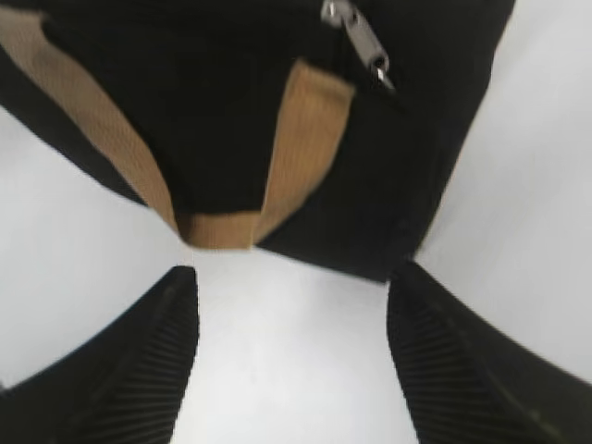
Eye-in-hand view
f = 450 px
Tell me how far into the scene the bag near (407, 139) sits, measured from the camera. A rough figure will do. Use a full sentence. The bag near (407, 139) appears at a camera distance of 26 cm.
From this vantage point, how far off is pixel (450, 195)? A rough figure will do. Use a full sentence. The distance from the camera to pixel (450, 195) comes out to 27 cm.
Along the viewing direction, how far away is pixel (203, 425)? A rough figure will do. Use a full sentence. Seen from the camera, pixel (203, 425) lies at a depth of 27 cm.
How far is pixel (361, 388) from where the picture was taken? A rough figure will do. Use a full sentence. The range from the camera to pixel (361, 388) is 26 cm.
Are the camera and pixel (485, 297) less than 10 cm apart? no
